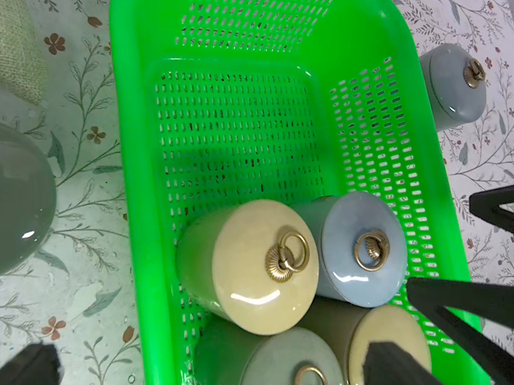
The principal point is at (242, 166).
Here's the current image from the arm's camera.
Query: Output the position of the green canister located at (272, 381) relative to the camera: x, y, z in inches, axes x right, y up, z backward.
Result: (1.2, -4.7, -8.0)
